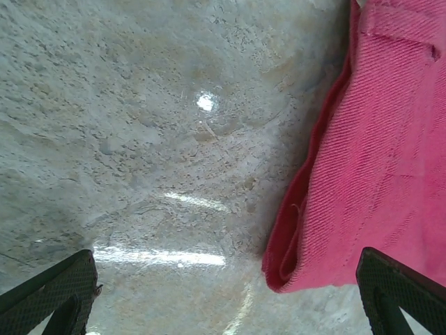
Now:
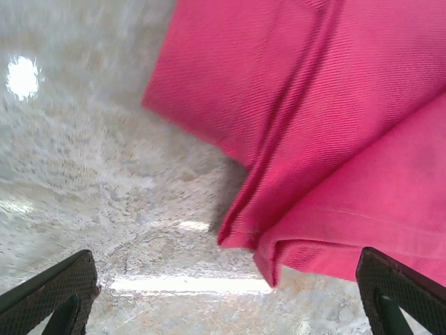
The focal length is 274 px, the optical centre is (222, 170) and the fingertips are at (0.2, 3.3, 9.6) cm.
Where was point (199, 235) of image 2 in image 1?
[204, 211]
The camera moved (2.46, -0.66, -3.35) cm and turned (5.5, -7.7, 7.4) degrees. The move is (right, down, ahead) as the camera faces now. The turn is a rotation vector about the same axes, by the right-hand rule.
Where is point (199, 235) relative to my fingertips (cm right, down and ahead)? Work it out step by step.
Match in image 1: (204, 211)
Lens distortion: small
Corrected for the turn = (204, 211) rotated by (-5.5, 7.7, -7.4) degrees = (248, 238)
Shift in x = 248 - 199 = 49 px
Pixels from centre = 248 - 222 = 26 px
Depth = (focal length × move right - pixels from centre × move ahead) / shift = (274 × 2.46 - 26 × (-3.35)) / 49 = (674.04 - (-87.1)) / 49 = 761.14 / 49 = 15.5 cm
Right of the camera = (x - centre x) × depth / focal length = (199 - 222) × 15.5 / 274 = -1.3 cm
Down from the camera = (y - centre y) × depth / focal length = (235 - 170) × 15.5 / 274 = 3.7 cm
From the fingertips = (right, down, depth) - fingertips = (-1.3, 3.7, 15.5) - (0.2, 3.3, 9.6) = (-1.5, 0.4, 5.9) cm
If I closed now, would that point be between the fingertips? no
